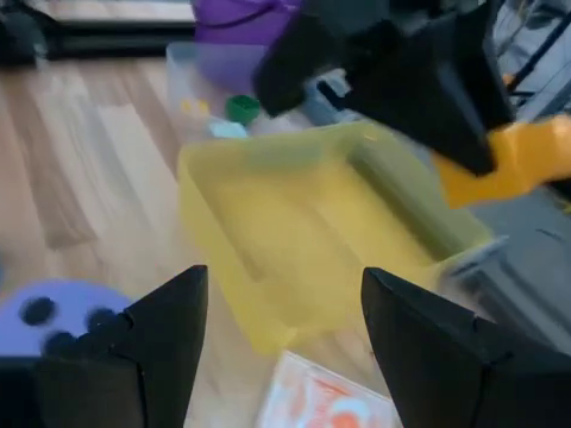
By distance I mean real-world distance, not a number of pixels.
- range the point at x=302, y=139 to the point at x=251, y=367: 9.2 inches
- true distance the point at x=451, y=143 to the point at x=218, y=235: 6.8 inches
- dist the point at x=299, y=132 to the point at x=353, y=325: 7.7 inches
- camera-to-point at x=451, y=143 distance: 7.3 inches
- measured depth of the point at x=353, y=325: 13.6 inches
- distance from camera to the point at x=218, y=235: 11.4 inches
